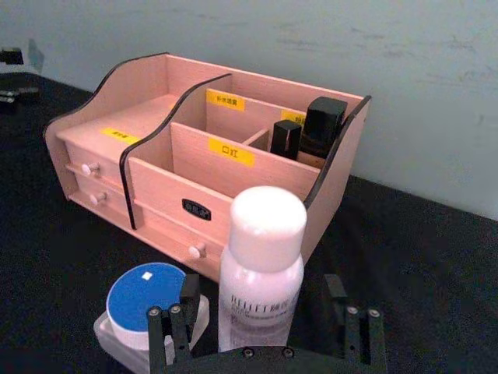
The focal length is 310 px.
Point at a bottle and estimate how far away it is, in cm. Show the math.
Pixel: (261, 272)
Opposite edges: (220, 267), (302, 272)
Size in the image = sqrt((302 - 220)**2 + (272 - 267)**2) = 82 px
Physical size ~ 4.0 cm
Depth = focal length * physical size / size in the image = 310 * 4.0 / 82 = 15.1 cm
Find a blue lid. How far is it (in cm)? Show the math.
Pixel: (151, 284)
Opposite edges: (114, 322), (174, 266)
Size in the image = sqrt((174 - 114)**2 + (322 - 266)**2) = 82 px
Physical size ~ 5.1 cm
Depth = focal length * physical size / size in the image = 310 * 5.1 / 82 = 19.3 cm
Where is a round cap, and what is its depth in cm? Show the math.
Pixel: (267, 213)
Opposite edges: (264, 271), (270, 186)
Size in the image = sqrt((270 - 264)**2 + (271 - 186)**2) = 85 px
Physical size ~ 3.9 cm
Depth = focal length * physical size / size in the image = 310 * 3.9 / 85 = 14.2 cm
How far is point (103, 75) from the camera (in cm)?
63.2
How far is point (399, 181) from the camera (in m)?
0.429
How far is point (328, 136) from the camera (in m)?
0.249
